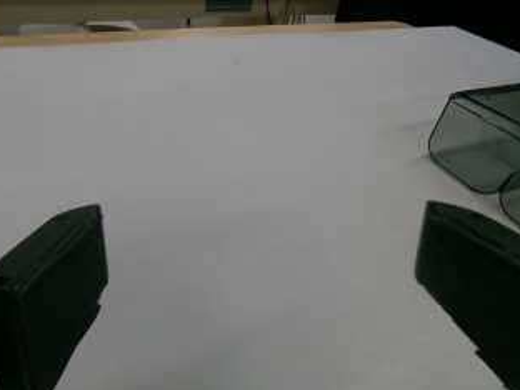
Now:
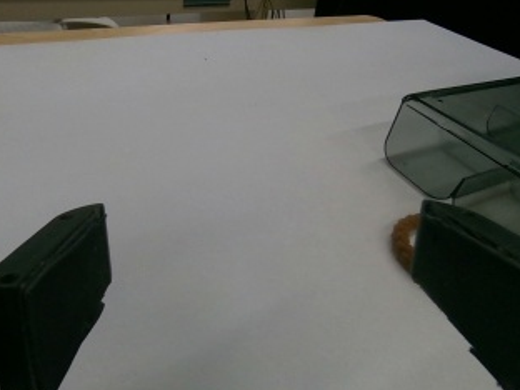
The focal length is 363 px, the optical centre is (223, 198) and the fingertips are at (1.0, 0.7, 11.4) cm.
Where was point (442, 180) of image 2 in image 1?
[489, 176]
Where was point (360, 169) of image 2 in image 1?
[401, 165]
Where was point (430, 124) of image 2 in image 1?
[479, 120]
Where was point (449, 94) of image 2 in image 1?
[497, 92]
